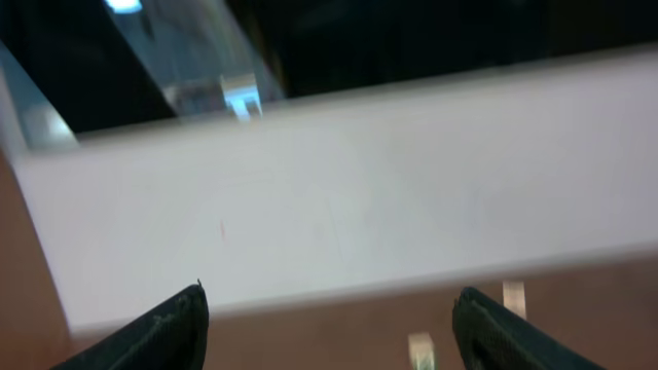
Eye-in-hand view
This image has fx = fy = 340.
1. From where this photo was taken, how far away is the surface at (608, 329) (cm)? Round it. Reply in plain English.
That's 50 cm.
2. Let me know the depth of the surface at (146, 283). Measure in cm. Round it. Reply in plain English.
About 66 cm.
3. Judging from the image, how far is the surface at (341, 201) from the surface at (146, 283) (cm)? Round it. Reply in plain English.
Close to 42 cm.
